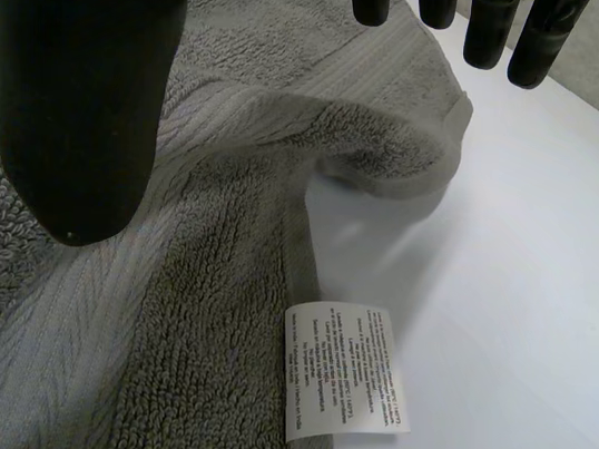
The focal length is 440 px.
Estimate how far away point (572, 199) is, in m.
0.361
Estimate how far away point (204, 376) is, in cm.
14.1
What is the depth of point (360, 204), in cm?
24.2
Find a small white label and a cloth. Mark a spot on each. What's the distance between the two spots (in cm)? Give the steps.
Small white label: at (345, 389), depth ≈ 15.5 cm
Cloth: at (141, 344), depth ≈ 13.8 cm
Difference across the image ≈ 6.8 cm
Depth difference = 15.5 - 13.8 = 1.7 cm
Straight-line distance = sqrt(difference across the image^2 + depth difference^2) = sqrt(6.8^2 + 1.7^2) = 7.0 cm
